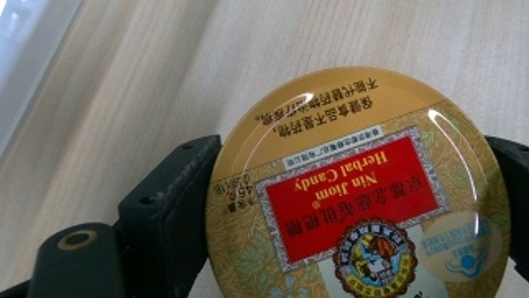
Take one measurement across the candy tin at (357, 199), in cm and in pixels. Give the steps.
Real size ≈ 6.5 cm
Edges: (209, 198), (506, 201)
Size in the image = √((506 − 209)² + (201 − 198)²) = 297 px
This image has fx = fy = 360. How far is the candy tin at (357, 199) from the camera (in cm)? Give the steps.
Depth = focal length × real size / size in the image = 360 × 6.5 / 297 = 7.9 cm
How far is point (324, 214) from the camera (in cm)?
7.5
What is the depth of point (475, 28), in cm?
12.5
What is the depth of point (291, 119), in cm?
7.9
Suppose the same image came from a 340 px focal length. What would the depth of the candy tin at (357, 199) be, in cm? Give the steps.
Depth = focal length × real size / size in the image = 340 × 6.5 / 297 = 7.4 cm
